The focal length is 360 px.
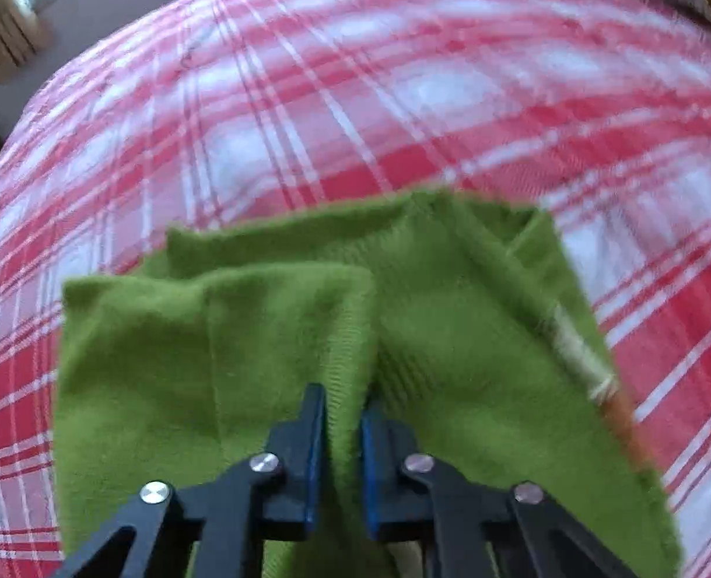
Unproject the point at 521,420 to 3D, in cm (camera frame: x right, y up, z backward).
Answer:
(6.0, -4.7, -11.3)

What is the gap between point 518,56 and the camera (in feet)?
0.825

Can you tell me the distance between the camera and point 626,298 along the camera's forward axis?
0.488 feet

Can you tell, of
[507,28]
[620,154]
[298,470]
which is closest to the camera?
[298,470]

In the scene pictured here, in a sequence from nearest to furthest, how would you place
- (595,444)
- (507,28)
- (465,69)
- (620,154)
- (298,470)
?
(298,470), (595,444), (620,154), (465,69), (507,28)

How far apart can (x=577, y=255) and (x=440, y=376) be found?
0.109 meters

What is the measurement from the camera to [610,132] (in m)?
0.198

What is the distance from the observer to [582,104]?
0.700 ft

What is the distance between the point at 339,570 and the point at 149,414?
0.095m

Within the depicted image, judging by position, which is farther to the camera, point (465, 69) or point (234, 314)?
point (465, 69)

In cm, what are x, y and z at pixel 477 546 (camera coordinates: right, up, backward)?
(2.2, -4.5, -4.8)

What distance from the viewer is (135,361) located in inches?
5.02

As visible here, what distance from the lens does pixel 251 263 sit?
0.160 m

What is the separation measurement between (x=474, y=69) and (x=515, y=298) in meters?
0.220

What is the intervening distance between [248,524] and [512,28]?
443 millimetres

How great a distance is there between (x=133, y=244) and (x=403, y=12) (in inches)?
14.84

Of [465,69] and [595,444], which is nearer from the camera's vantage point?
[595,444]

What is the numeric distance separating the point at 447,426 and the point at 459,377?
1.8 centimetres

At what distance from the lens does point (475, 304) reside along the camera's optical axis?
0.137 meters

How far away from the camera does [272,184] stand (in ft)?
0.682

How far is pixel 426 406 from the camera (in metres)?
0.118

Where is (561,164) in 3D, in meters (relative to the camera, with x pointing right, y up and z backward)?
(0.130, 0.080, -0.189)

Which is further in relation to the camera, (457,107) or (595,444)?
(457,107)
